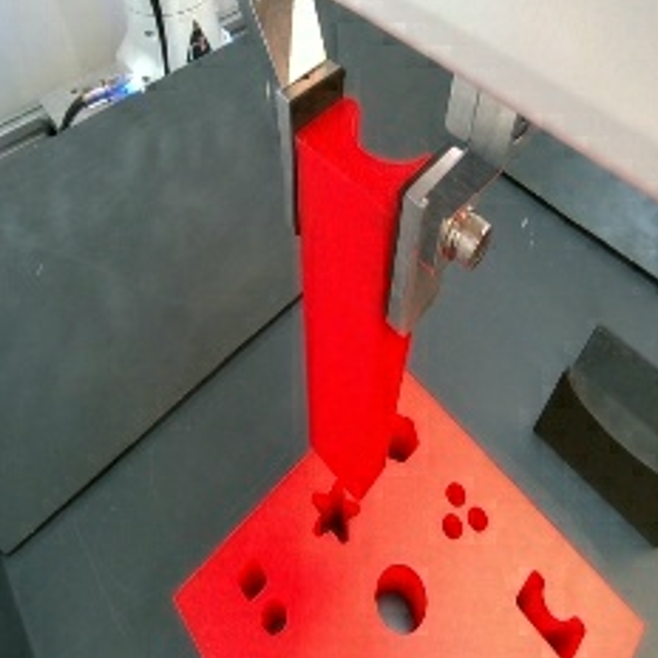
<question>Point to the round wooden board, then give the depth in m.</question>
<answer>This photo doesn't show any round wooden board.</answer>
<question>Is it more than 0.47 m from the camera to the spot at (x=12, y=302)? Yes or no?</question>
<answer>No</answer>
